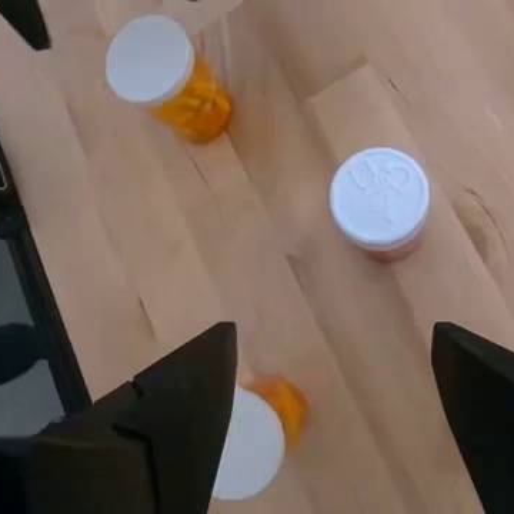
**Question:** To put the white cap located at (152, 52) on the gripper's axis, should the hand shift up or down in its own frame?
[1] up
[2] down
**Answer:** 1

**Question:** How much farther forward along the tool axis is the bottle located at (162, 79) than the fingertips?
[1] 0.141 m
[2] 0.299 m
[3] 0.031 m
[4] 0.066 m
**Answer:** 1

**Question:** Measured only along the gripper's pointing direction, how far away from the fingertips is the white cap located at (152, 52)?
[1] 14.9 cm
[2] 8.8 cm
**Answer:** 1

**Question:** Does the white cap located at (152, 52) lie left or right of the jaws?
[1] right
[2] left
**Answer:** 2

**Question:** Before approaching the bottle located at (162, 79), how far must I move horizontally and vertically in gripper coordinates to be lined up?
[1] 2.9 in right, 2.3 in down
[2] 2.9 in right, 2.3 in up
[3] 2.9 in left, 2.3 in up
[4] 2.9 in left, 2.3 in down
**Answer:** 3

